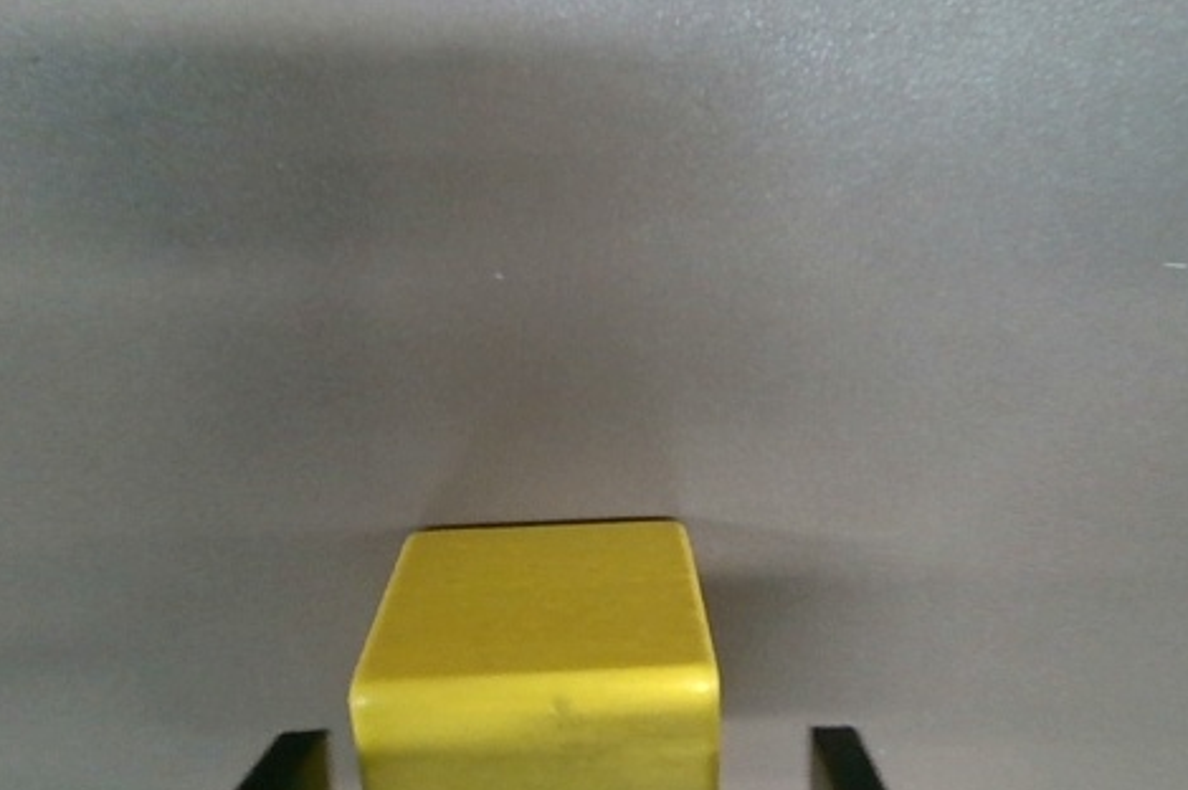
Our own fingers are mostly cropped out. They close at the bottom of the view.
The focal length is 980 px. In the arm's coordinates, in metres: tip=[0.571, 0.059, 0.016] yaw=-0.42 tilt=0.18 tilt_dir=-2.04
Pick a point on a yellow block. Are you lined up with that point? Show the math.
Yellow block: pixel (535, 684)
Spot straight below the gripper: (569, 760)
Gap right in the picture ~ -0.002 m
Gap up in the picture ~ 0.032 m
Picture right, in the arm's axes = (cos(yaw), sin(yaw)) = (cos(-0.42), sin(-0.42)) = (0.913, -0.408)
Picture up, in the arm's axes = (-sin(yaw), cos(yaw)) = (0.408, 0.913)
Move = gap right * picture right + gap up * picture up = -0.002 * (0.913, -0.408) + 0.032 * (0.408, 0.913) = (0.011, 0.030) m
Target = tip + move = (0.571, 0.059) + (0.011, 0.030) = (0.582, 0.089) m
Length of the move = sqrt(0.011**2 + 0.030**2) = 0.032 m
Lined up (within 0.02 m)? 0.032 >= 0.02, so no
